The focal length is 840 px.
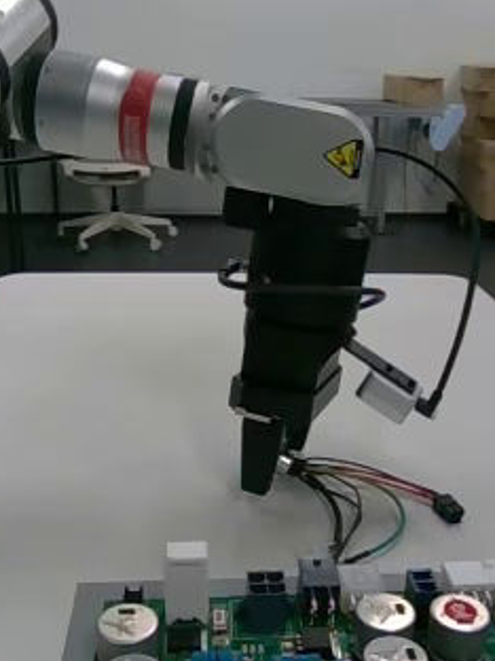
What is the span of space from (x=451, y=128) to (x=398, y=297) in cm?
432.1

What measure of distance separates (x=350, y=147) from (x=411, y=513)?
0.269 metres

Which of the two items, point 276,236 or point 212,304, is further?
point 212,304

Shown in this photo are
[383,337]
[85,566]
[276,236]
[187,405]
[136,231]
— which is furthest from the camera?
[136,231]

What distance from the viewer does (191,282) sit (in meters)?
1.236

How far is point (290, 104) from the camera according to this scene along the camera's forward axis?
53.9 centimetres

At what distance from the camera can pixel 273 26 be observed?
5.044 meters

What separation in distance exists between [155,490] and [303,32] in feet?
15.895

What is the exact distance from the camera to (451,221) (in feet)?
18.461

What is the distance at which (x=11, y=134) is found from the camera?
570 mm

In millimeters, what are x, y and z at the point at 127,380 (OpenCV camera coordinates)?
(-122, 51, 862)

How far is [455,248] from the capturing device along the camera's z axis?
493.7 cm

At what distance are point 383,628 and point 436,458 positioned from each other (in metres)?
0.478

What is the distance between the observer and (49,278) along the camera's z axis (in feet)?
4.117

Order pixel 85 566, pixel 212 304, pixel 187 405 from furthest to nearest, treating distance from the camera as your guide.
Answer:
pixel 212 304, pixel 187 405, pixel 85 566

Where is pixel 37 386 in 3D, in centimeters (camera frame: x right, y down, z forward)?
(-21.0, 5.6, 84.0)

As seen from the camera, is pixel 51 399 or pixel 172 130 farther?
pixel 51 399

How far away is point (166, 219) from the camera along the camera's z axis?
5.169m

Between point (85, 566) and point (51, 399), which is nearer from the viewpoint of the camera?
point (85, 566)

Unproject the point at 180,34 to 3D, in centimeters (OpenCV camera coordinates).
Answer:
(-39.5, -175.9, 502.5)

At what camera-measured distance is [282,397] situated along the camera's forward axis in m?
0.600

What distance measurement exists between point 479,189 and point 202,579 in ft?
17.035

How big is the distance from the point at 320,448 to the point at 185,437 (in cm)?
11.8
